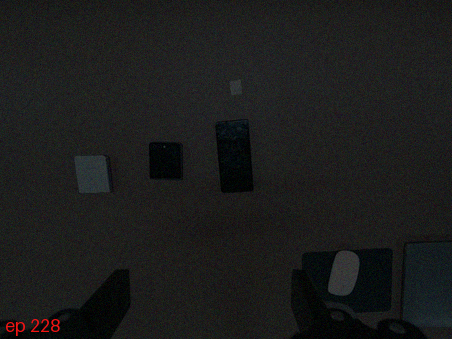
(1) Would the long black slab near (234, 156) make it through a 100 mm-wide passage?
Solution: Yes.
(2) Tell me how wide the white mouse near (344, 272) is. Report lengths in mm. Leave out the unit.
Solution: 61
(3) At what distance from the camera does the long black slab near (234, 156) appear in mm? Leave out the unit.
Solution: 596
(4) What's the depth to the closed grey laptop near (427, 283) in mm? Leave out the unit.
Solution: 629
